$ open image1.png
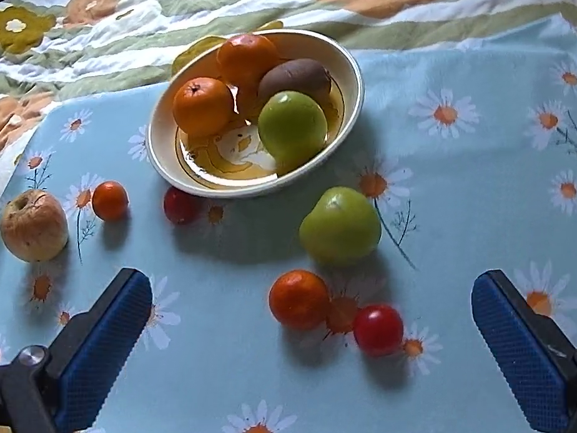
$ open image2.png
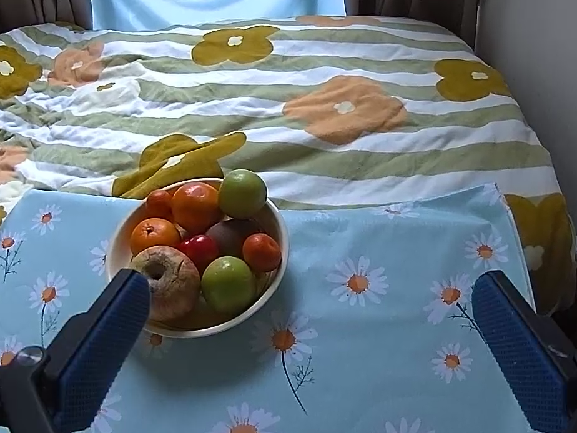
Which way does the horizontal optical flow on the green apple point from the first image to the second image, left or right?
Left
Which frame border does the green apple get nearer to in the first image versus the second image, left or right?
Right
